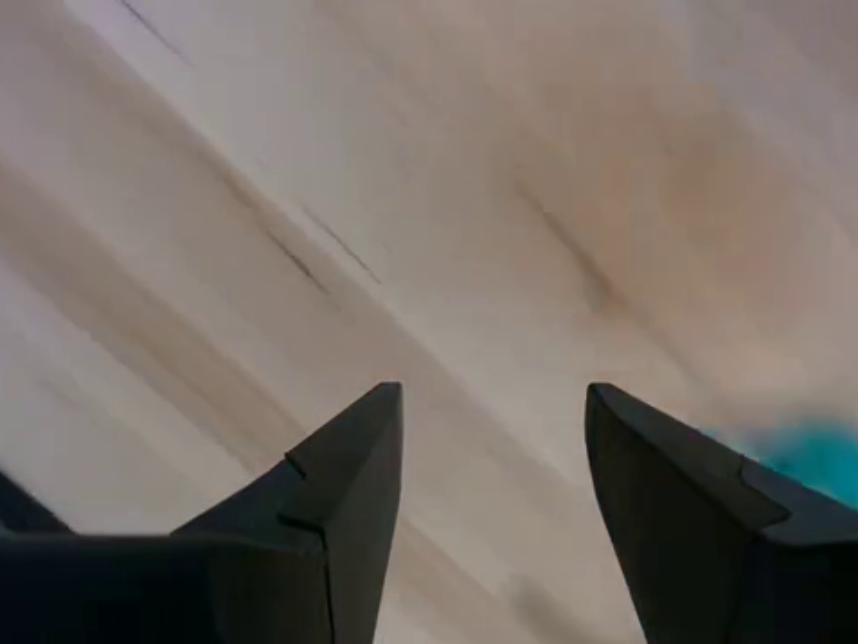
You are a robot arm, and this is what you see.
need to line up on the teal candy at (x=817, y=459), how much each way right 7.9 cm; down 2.6 cm
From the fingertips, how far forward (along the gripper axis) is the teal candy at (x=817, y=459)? 2.5 cm
